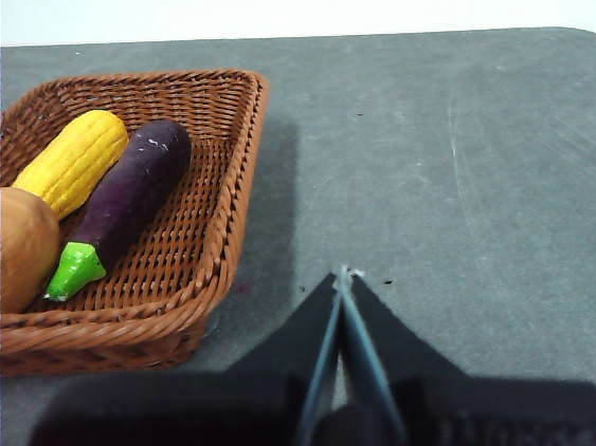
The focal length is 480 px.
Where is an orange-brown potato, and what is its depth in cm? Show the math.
Position in the image: (20, 246)
Edges: (30, 193), (30, 303)
Span in the image = 303 − 193 = 110 px
Actual span ≈ 5.9 cm
Depth = focal length × actual span / span in the image = 480 × 5.9 / 110 = 25.7 cm
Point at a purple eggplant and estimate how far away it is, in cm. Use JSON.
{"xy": [133, 198], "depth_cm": 29.9}
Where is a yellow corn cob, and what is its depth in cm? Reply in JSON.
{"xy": [73, 158], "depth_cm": 32.4}
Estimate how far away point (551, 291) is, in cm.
28.8
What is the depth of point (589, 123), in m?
0.47
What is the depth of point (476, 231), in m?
0.33
